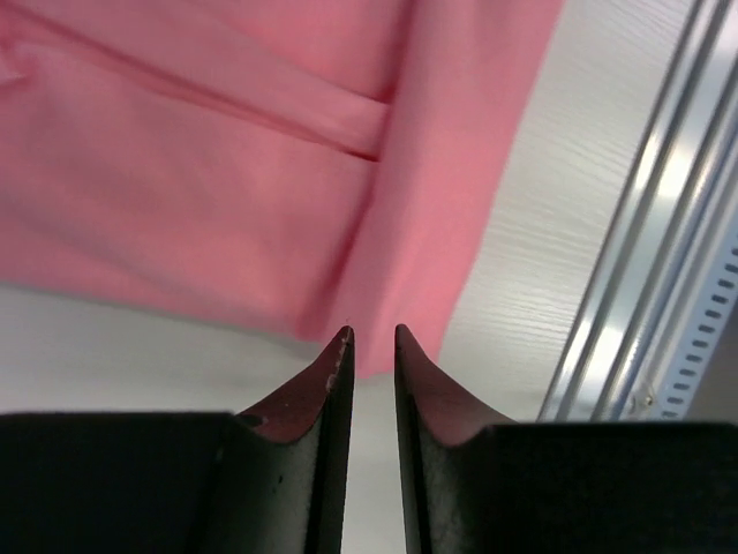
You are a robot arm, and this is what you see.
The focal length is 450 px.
The estimated depth of the spot at (528, 537) from the camera is 3.0 centimetres.
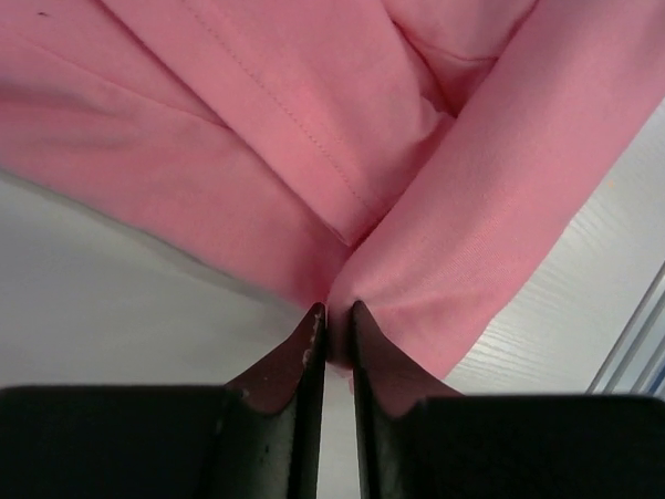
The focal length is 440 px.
The estimated depth of the spot at (75, 399) from the camera is 3.4 centimetres.
